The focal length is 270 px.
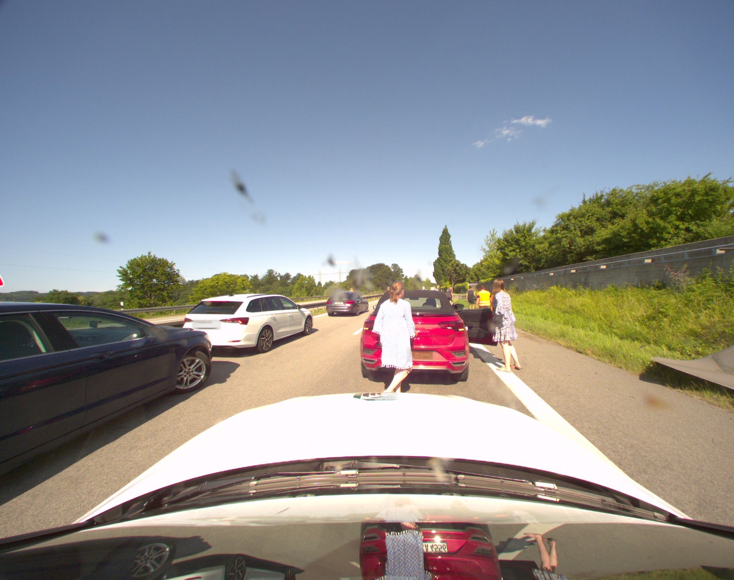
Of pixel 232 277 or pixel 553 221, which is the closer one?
pixel 553 221

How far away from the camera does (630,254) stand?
11.6 meters

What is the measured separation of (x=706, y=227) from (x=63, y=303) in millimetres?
17697

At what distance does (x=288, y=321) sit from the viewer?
8.04 metres

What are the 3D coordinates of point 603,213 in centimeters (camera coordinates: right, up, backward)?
(1338, 427, -1586)

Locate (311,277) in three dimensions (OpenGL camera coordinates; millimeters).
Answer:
(-16069, 2728, -72455)

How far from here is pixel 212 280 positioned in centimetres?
4114

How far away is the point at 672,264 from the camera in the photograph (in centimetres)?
968

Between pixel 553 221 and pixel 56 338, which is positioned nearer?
pixel 56 338

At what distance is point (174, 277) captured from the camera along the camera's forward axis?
3269cm

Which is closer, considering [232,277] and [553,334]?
[553,334]

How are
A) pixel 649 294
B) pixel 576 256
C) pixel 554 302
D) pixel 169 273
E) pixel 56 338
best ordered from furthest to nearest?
pixel 169 273
pixel 576 256
pixel 554 302
pixel 649 294
pixel 56 338

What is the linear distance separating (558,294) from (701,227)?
5.91 meters

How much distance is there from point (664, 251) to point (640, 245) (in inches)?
131

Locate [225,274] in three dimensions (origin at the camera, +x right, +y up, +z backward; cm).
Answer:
(-2236, 209, -4199)

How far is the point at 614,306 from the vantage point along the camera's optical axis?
10090 millimetres

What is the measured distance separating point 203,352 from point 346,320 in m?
9.75

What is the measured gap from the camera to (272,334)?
23.6ft

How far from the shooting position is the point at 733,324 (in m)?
6.32

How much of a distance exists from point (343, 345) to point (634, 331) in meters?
8.57

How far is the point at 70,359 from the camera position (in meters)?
2.56

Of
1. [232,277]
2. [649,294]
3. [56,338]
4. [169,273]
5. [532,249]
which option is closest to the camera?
[56,338]

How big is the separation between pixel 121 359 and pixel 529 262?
2989cm
